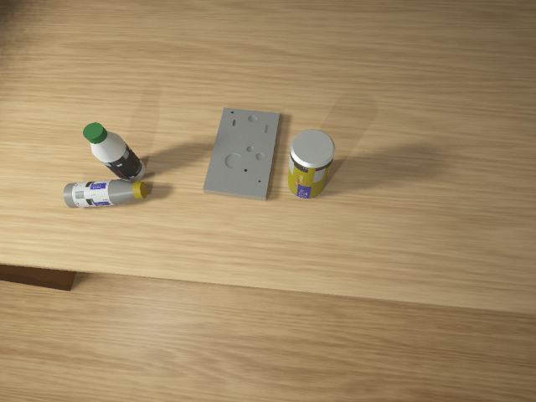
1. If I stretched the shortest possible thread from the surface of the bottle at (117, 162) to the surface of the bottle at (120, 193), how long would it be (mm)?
5 millimetres
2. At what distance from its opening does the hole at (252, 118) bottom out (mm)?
4 millimetres
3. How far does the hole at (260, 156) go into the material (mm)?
4 millimetres
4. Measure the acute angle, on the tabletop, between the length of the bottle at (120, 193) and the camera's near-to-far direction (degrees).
89°
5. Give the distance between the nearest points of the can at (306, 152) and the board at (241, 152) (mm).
34 millimetres
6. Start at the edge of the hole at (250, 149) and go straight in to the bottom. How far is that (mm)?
5 millimetres
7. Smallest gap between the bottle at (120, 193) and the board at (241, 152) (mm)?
103 millimetres
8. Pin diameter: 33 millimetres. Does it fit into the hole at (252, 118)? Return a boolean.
false
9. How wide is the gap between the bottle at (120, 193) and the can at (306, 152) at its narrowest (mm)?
256 millimetres
